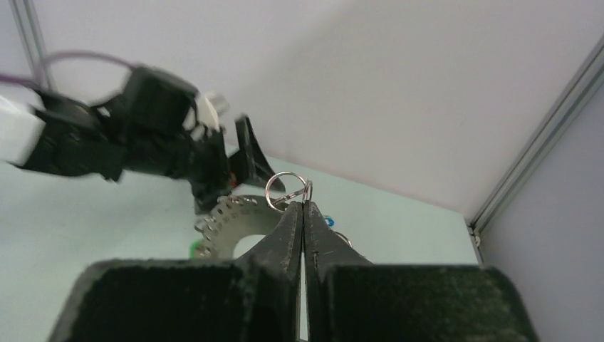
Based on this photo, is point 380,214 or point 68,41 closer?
point 380,214

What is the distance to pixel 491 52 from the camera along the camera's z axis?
570 millimetres

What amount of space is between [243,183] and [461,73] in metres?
0.488

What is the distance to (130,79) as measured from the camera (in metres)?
0.302

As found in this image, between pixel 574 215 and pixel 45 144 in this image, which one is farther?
pixel 574 215

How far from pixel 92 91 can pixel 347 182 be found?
0.720 meters

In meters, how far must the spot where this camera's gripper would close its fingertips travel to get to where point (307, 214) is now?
0.029

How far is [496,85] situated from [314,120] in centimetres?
37.7

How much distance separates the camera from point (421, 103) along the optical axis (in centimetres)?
64.7

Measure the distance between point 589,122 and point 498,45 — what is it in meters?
0.207

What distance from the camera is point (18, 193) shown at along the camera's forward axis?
1.710 feet

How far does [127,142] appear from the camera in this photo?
0.314m

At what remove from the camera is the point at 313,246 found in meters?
0.089

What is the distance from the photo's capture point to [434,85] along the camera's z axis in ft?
2.039

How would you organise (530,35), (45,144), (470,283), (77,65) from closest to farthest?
(470,283), (45,144), (530,35), (77,65)

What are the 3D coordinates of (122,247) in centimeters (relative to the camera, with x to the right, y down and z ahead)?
(-28.7, 11.9, 48.1)

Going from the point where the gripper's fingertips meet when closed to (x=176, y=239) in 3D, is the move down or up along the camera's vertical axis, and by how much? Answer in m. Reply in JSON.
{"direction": "down", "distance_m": 0.096}

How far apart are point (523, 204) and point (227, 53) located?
713 millimetres

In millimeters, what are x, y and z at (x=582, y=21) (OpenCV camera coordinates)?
(473, -256, 518)

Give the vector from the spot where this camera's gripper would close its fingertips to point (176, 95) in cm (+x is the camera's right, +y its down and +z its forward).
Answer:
(-12.9, -9.6, 16.1)

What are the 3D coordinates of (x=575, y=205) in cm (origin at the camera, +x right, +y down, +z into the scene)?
(45.7, 5.6, 51.2)

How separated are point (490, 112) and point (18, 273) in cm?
84.4

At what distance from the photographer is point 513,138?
0.642 metres

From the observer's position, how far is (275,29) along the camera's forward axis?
2.072ft

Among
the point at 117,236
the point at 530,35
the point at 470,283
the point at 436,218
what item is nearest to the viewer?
the point at 470,283

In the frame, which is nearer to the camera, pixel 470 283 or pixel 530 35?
pixel 470 283

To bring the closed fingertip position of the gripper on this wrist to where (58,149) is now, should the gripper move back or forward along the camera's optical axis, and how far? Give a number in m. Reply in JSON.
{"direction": "forward", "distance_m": 0.118}
